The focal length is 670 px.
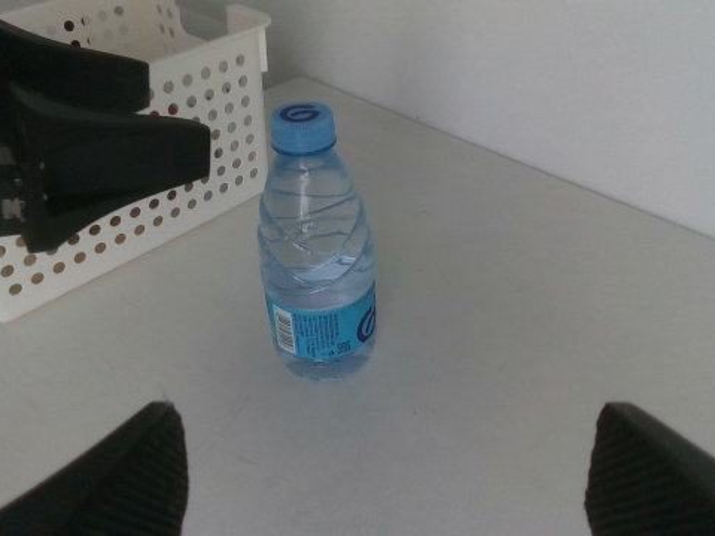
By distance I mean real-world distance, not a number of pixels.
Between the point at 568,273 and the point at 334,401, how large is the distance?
0.20 meters

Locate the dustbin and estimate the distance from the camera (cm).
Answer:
(209, 93), 48.6 cm

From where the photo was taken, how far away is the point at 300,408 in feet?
1.27

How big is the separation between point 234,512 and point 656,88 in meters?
0.40

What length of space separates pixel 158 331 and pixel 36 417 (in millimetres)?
90

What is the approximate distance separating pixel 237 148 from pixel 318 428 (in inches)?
9.99

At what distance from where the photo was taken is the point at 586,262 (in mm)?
492

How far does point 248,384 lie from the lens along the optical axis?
0.40m

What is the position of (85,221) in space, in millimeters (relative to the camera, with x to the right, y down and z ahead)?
(-98, -17, 241)

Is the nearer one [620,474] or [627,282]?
[620,474]

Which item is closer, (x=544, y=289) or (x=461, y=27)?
(x=544, y=289)

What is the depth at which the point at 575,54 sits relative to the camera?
1.693ft

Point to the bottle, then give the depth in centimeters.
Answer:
(318, 253), 33.8 centimeters

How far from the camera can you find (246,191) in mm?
565

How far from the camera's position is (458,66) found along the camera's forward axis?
0.60 m

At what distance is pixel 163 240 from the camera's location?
1.699 feet

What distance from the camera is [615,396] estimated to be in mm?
390

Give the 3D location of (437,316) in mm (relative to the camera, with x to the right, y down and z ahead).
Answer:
(53, 32, 448)

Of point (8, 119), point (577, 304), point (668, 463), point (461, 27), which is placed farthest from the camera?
point (461, 27)
